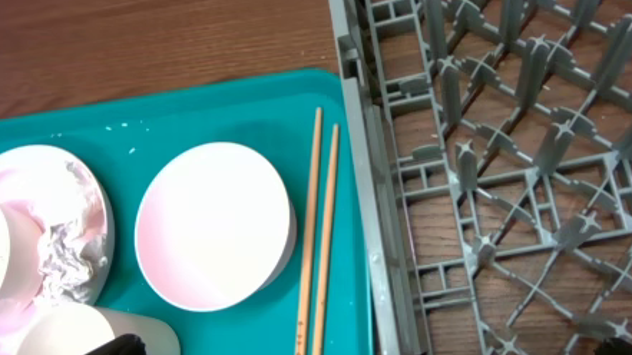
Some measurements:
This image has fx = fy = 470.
d(the surface at [184, 36], the surface at [316, 287]): 27 centimeters
lens-to-surface at [122, 152] distance: 44 centimeters
direct distance the surface at [528, 146]–the surface at [379, 153]: 12 centimeters
the surface at [122, 152] to the surface at [305, 302] dist: 22 centimeters
the surface at [305, 302] camera range: 34 centimeters
farther object (the surface at [379, 153] | the surface at [89, 203]): the surface at [89, 203]
camera-to-surface at [528, 146] distance: 32 centimeters
